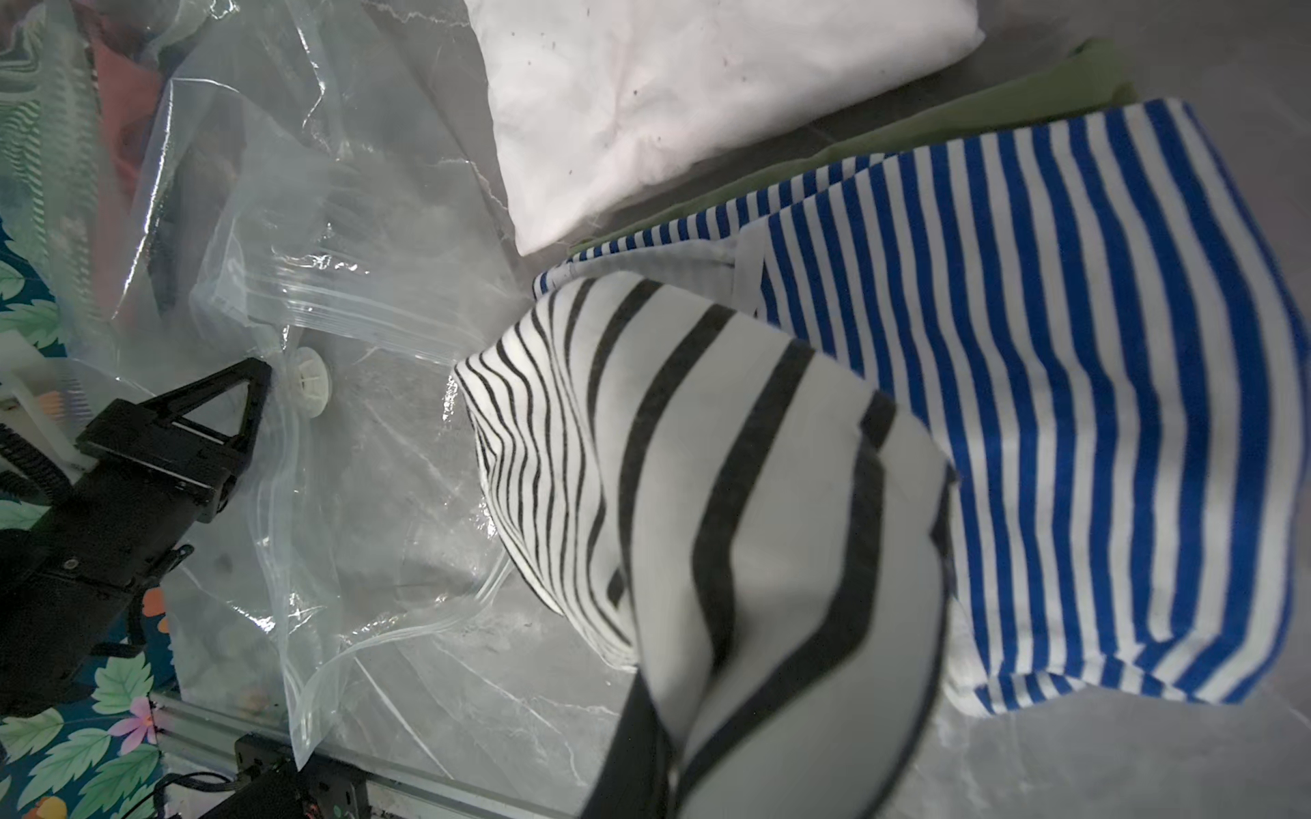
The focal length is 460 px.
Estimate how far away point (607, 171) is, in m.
0.231
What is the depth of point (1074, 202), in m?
0.135
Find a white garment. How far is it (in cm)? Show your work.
Position in the image: (625, 89)
Edges: (494, 127), (978, 28)
Span in pixels = √((978 - 494)² + (127 - 28)²) = 494 px
Real span ≈ 23.8 cm
Depth = focal length · real span / span in pixels = 460 · 23.8 / 494 = 22.2 cm
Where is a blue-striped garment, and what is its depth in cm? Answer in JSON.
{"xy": [1040, 277], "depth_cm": 13.8}
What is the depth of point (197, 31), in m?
0.414
